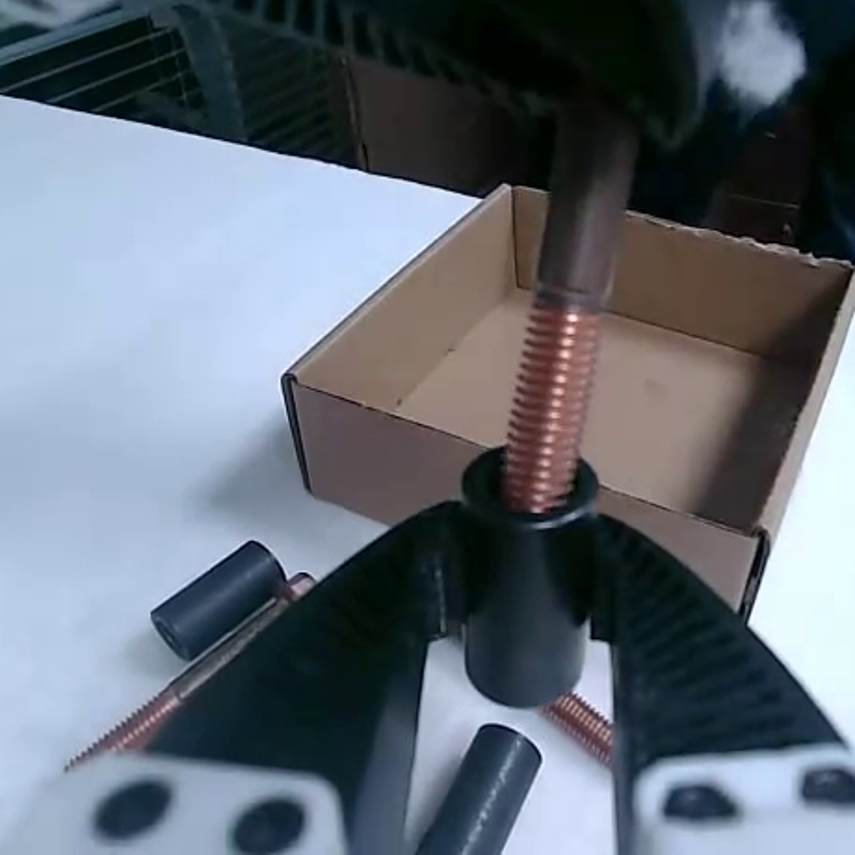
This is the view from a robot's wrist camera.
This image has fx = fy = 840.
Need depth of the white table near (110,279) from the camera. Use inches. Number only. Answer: 15.6
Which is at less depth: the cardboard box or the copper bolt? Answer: copper bolt
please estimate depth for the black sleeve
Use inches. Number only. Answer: 5.1
